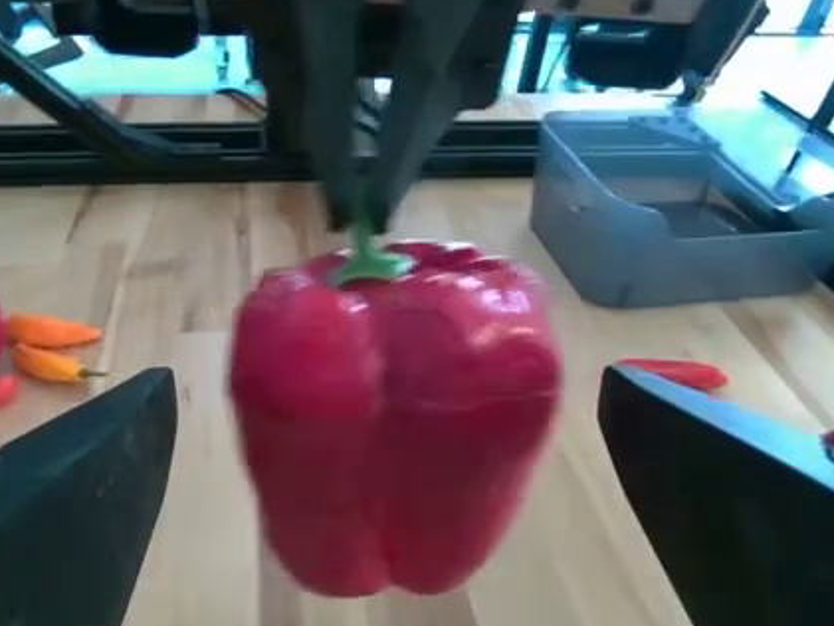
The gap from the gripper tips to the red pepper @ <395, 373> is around 0.5 centimeters.
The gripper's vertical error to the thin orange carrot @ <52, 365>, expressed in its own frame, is 10.6 centimeters down.
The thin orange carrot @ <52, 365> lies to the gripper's left.
